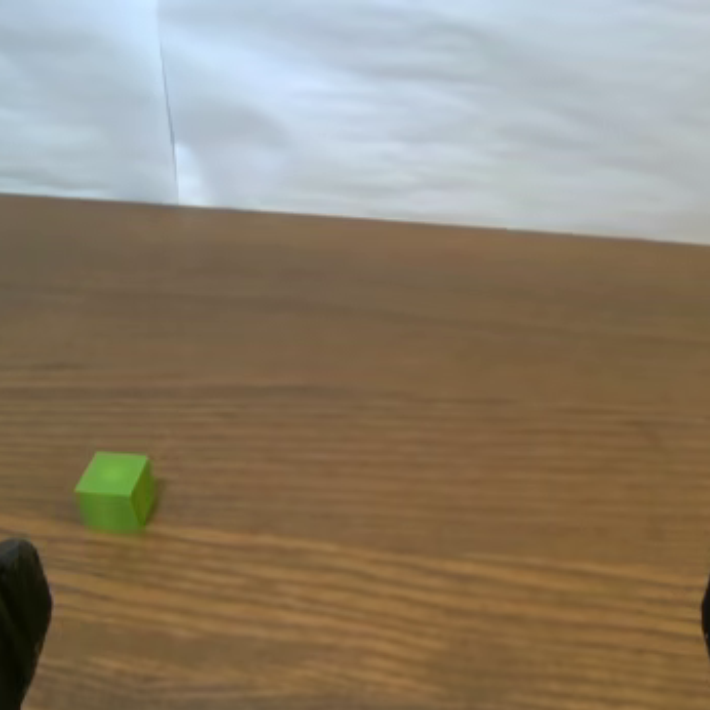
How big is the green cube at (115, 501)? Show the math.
Actual size ≈ 3.8 cm
Endpoints: (115, 452), (115, 532)
Size in pixels = 532 - 452 = 80 px
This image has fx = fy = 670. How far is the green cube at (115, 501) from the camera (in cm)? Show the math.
Depth = focal length * actual size / size in pixels = 670 * 3.8 / 80 = 31.8 cm
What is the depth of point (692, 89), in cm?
55.6
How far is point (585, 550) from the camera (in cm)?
32.6
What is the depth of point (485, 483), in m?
0.361
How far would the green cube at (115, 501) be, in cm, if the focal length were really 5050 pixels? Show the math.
Depth = focal length * actual size / size in pixels = 5050 * 3.8 / 80 = 239.9 cm
